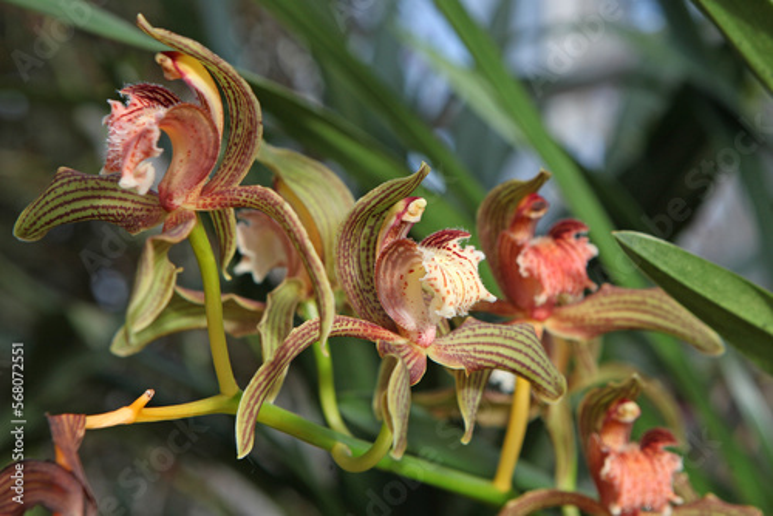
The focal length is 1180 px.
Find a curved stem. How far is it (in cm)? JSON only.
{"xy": [214, 309], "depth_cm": 26.5}
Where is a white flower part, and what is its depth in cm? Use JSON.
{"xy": [452, 274], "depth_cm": 27.1}
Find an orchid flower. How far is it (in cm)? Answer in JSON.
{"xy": [178, 179], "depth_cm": 26.2}
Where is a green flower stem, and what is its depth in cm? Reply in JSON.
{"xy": [388, 462], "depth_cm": 28.5}
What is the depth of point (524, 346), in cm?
27.0
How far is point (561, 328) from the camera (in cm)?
32.2
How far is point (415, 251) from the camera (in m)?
0.27
